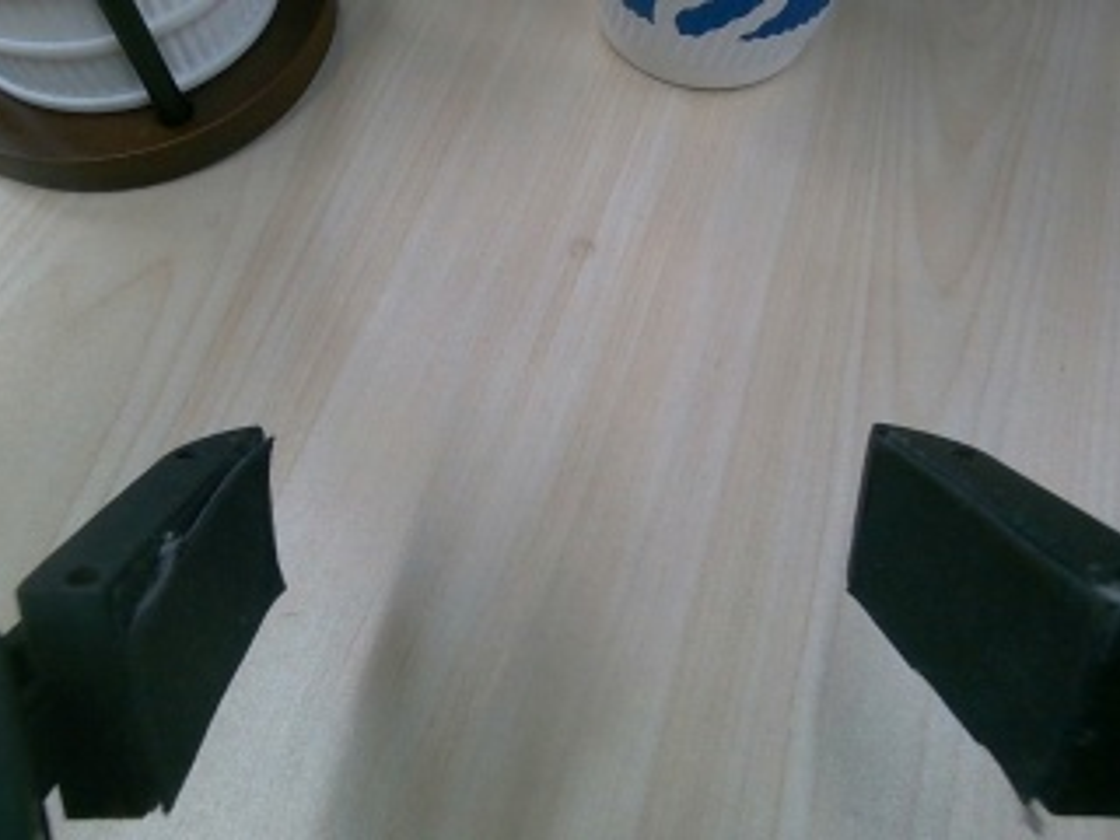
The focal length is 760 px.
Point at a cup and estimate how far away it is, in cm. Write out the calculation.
Location: (698, 43)
Opposite edges: (610, 43), (803, 43)
Span in the image = 803 − 610 = 193 px
Real span ≈ 4.7 cm
Depth = focal length × real span / span in the image = 760 × 4.7 / 193 = 18.5 cm
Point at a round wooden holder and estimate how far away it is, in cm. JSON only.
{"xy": [43, 148], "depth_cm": 17.0}
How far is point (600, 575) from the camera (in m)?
0.145
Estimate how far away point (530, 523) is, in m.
0.149
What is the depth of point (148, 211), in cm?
17.6
